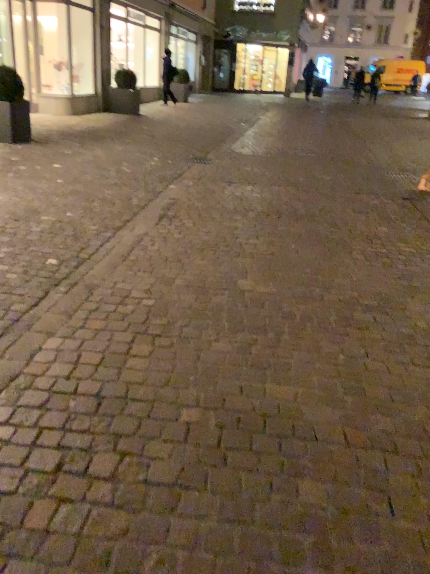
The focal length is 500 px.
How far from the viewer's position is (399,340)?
8.90 ft

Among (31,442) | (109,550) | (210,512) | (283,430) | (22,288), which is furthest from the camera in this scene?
(22,288)

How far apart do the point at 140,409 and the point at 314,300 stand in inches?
58.2

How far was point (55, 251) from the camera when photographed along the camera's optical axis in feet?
12.0

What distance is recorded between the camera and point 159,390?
214cm

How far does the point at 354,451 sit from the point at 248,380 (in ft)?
1.85

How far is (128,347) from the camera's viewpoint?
2.46m

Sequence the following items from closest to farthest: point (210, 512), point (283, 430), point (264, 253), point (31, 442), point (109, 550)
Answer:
1. point (109, 550)
2. point (210, 512)
3. point (31, 442)
4. point (283, 430)
5. point (264, 253)

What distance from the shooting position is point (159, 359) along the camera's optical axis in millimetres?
2371

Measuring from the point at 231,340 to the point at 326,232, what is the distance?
2.25m

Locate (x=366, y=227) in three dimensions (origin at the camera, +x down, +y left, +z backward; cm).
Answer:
(-57, -144, -476)

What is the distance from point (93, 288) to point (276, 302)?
1.14m

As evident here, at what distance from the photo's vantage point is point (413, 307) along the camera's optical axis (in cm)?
313

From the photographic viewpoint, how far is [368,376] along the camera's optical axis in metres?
2.35

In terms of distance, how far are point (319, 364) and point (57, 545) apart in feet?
4.64

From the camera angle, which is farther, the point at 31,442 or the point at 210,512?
the point at 31,442

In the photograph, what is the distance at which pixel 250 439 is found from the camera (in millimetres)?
1877

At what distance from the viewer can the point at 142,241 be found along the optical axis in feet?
13.0

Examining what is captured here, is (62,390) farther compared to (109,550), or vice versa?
(62,390)

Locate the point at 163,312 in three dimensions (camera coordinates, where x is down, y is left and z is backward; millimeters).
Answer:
(144, 292, -2837)

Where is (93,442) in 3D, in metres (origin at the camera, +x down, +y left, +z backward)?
(0.57, 0.45, -1.83)

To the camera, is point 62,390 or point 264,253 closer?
point 62,390

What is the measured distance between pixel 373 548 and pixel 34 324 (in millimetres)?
1921
